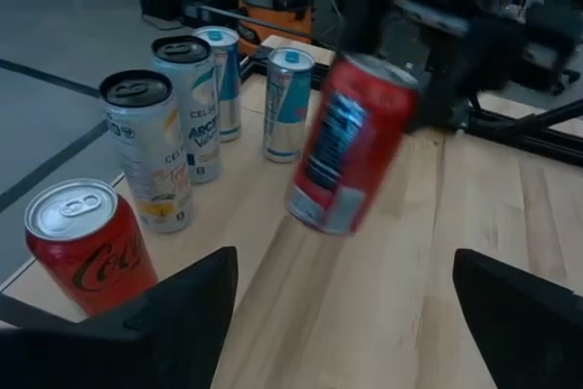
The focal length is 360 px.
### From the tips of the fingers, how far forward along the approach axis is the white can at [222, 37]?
Still 35.7 centimeters.

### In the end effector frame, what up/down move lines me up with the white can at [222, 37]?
Around 9.5 centimeters up, I think.

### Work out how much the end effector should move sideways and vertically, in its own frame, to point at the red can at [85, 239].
It's 16.0 centimeters left and 4.2 centimeters down in the gripper's frame.

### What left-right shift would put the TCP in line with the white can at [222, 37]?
12.7 centimeters left or so.

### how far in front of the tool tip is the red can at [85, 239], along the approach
Roughly 10.9 centimeters.

